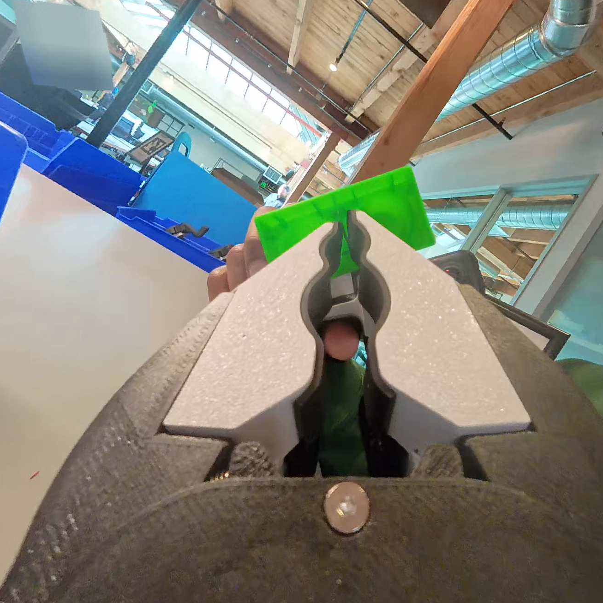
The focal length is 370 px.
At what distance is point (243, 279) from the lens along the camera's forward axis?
23.2cm

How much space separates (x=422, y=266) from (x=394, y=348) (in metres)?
0.032

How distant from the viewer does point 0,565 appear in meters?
0.142

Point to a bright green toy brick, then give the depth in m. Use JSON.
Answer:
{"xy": [387, 211], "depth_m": 0.134}

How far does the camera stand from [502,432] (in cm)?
6.3

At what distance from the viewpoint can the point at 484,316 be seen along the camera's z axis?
0.274 ft

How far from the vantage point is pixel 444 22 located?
265.2 cm

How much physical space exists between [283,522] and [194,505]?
13 mm

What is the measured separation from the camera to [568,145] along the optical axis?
2.476 meters

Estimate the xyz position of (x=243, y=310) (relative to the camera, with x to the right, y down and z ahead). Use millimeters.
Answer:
(-13, 1, 93)

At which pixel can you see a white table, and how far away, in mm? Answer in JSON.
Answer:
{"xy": [47, 317], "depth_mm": 276}

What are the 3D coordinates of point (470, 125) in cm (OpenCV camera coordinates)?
(214.4, -222.0, 420.2)

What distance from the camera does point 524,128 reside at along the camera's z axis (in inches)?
124.79

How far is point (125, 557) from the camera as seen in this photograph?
5.3cm

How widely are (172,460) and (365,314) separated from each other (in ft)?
0.464
